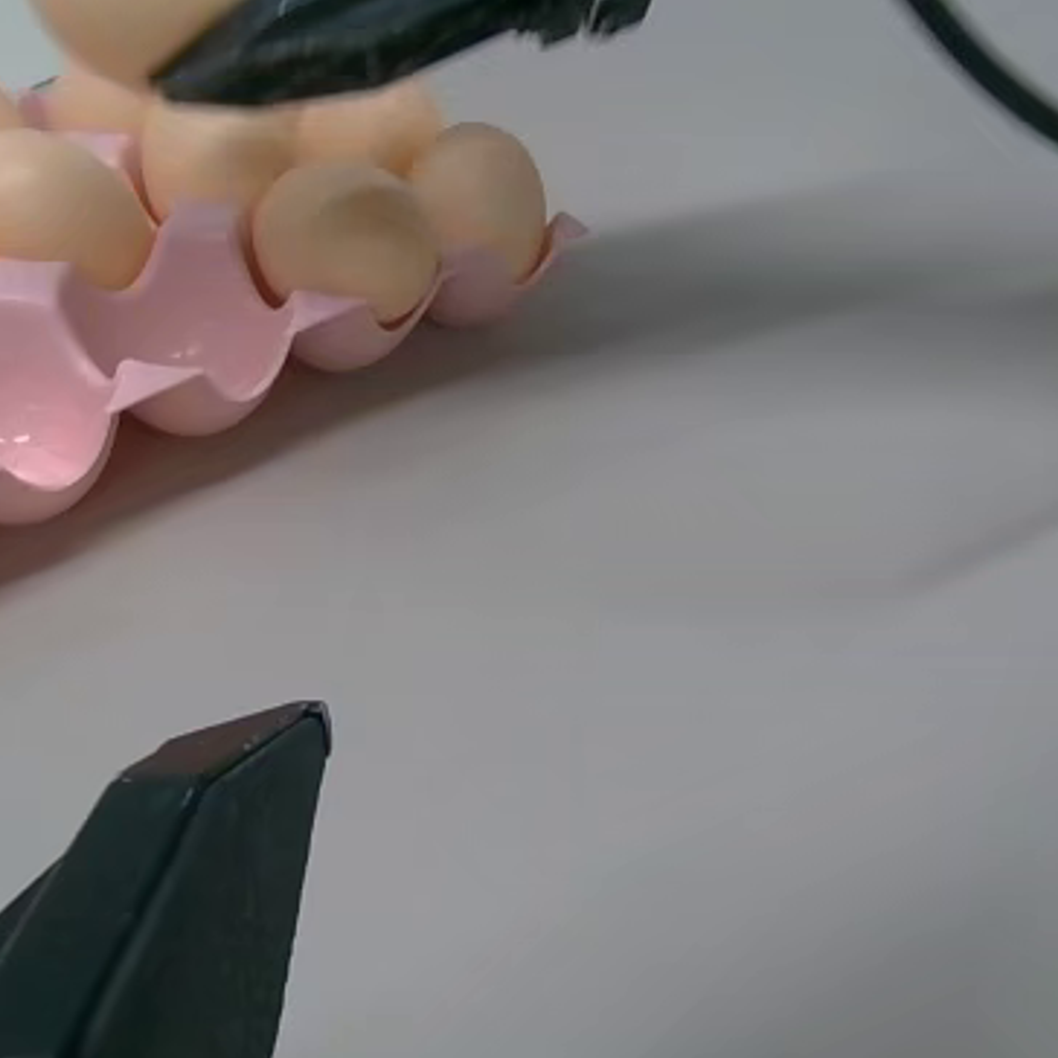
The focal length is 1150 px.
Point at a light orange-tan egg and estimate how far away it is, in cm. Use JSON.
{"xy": [344, 231], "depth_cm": 25.9}
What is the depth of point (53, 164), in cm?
25.4
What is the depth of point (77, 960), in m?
0.06
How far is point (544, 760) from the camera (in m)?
0.22
